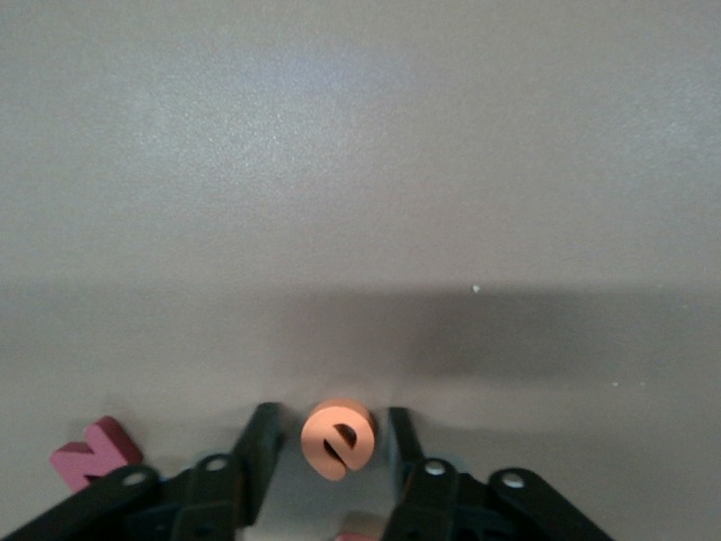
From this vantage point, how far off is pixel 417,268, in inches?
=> 5.9 in
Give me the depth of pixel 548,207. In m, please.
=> 0.145 m
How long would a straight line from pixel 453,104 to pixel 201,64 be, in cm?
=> 8.6 cm
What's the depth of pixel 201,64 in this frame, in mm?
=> 146 mm
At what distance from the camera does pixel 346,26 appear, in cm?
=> 14.3 cm
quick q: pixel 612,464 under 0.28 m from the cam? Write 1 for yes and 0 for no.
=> 1
